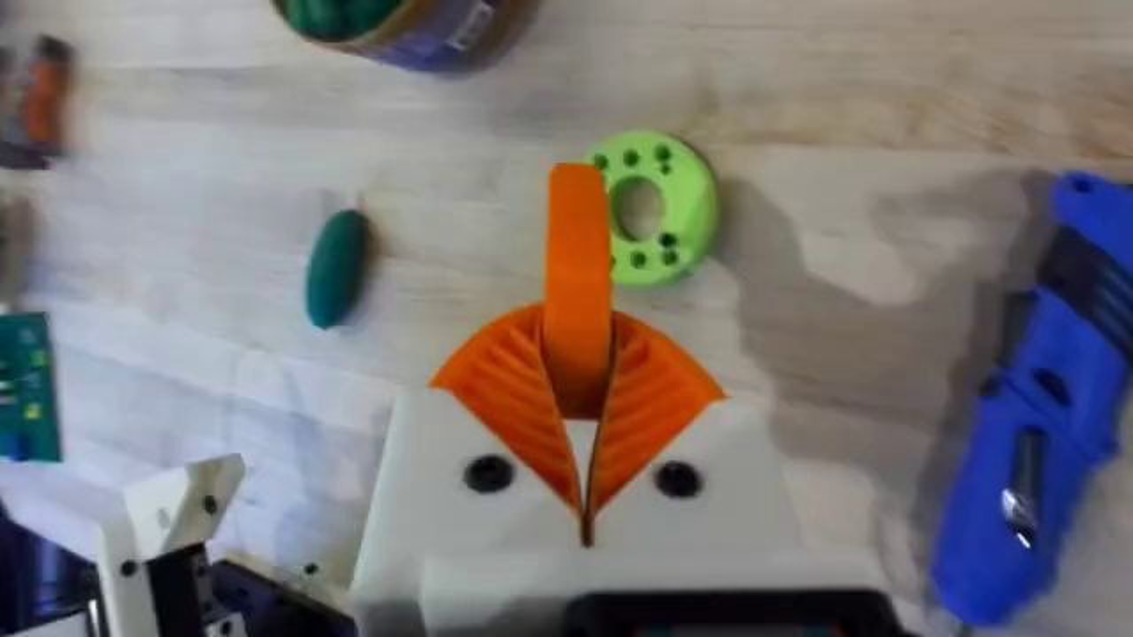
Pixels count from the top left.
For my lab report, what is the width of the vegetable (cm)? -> 4.4 cm.
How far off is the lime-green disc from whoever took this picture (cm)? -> 38.4 cm.
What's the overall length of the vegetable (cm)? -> 9.2 cm.
